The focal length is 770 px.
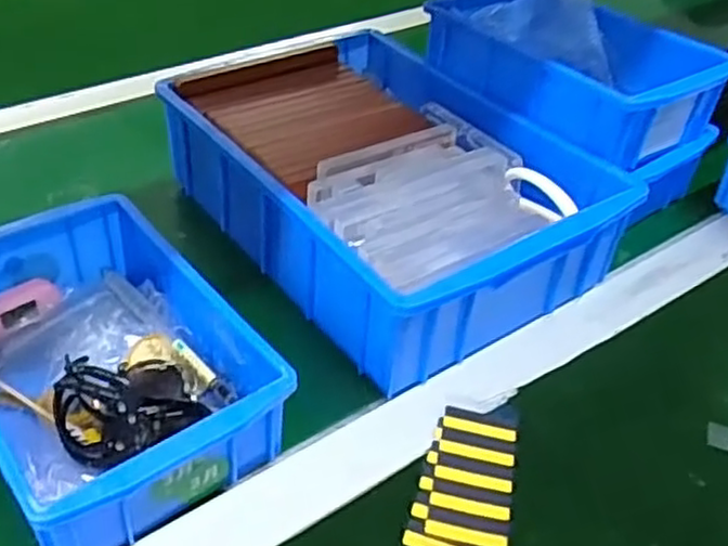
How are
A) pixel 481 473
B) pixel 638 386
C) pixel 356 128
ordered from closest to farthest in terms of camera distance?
pixel 481 473 → pixel 638 386 → pixel 356 128

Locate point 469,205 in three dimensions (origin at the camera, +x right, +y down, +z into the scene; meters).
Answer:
(0.064, -0.041, 0.470)

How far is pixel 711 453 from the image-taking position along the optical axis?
1.409ft

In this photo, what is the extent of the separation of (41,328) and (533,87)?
0.355 meters

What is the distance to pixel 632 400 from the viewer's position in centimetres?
45.3

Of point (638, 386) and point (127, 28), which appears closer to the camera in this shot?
point (638, 386)

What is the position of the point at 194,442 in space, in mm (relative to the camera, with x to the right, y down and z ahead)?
(-77, 77, 347)

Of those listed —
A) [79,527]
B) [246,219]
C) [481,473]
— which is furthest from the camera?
[246,219]

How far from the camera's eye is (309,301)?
0.481m

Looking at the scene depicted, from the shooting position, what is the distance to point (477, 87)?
1.894 feet

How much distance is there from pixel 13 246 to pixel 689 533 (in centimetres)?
40.2

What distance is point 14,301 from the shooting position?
452 mm

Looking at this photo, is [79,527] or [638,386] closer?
[79,527]

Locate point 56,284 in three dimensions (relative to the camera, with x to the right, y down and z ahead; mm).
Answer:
(-191, 7, 472)

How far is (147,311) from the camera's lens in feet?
1.503

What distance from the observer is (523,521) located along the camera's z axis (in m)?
0.385

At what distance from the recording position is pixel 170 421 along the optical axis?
15.01 inches

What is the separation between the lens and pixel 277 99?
0.607m

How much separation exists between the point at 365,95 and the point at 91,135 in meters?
0.238

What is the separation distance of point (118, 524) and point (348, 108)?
0.359 meters

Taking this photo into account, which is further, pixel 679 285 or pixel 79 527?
pixel 679 285

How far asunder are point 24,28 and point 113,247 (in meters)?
0.480

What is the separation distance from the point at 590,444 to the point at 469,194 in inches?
6.40
